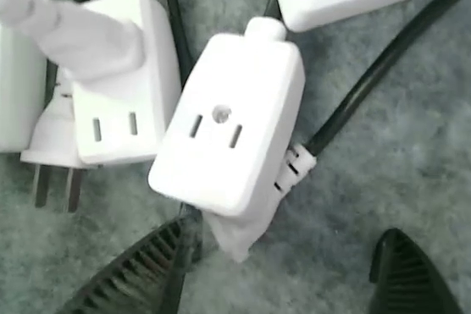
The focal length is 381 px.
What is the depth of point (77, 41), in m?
0.09
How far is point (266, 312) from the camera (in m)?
0.13
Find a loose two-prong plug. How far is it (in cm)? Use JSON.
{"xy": [49, 140], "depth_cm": 12.6}
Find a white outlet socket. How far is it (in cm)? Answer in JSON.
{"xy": [230, 122], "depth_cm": 10.0}
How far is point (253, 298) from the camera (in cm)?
12.7
